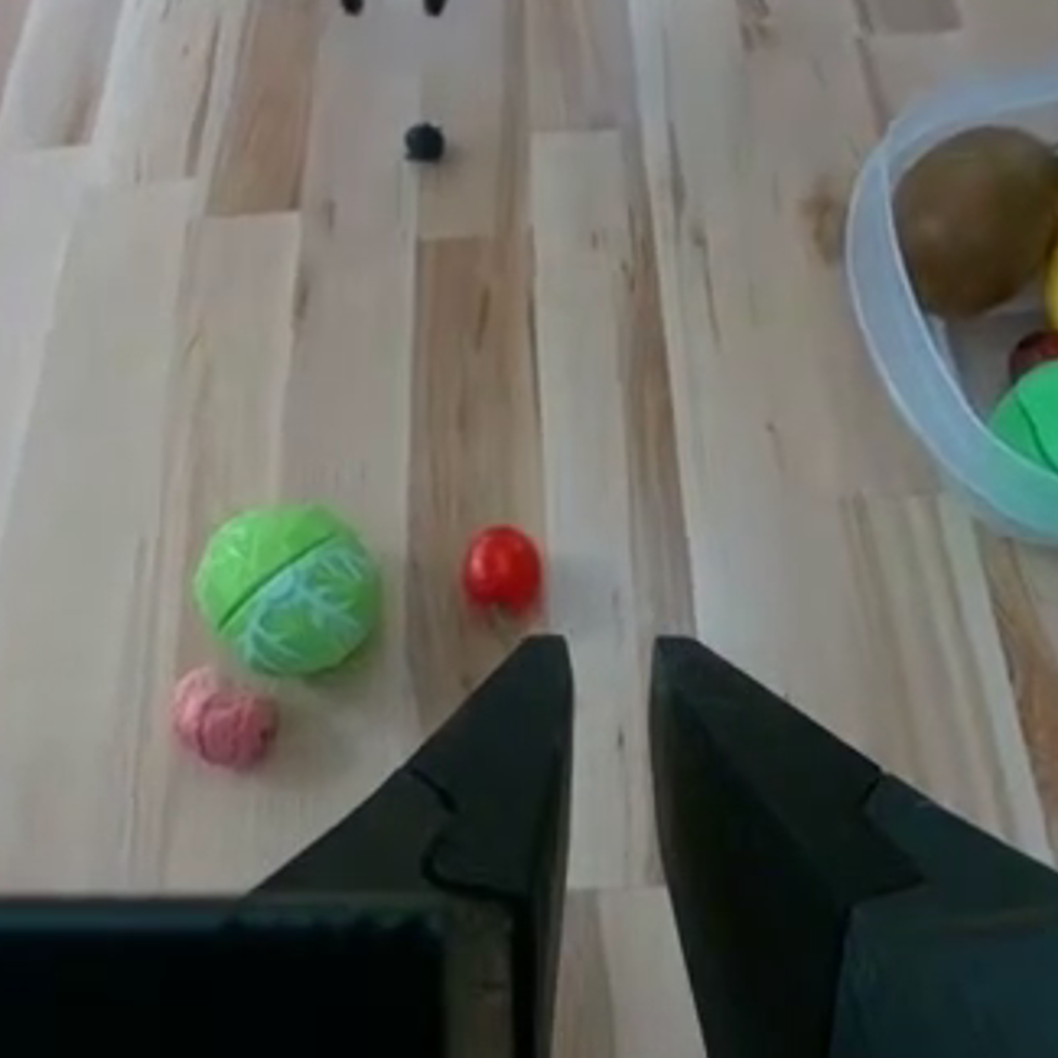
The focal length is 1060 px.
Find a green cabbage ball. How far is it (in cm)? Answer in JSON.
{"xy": [288, 594], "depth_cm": 27.9}
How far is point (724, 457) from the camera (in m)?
0.330
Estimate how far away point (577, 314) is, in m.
0.359
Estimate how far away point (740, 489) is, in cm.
32.4
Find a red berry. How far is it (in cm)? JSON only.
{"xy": [499, 568], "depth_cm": 30.1}
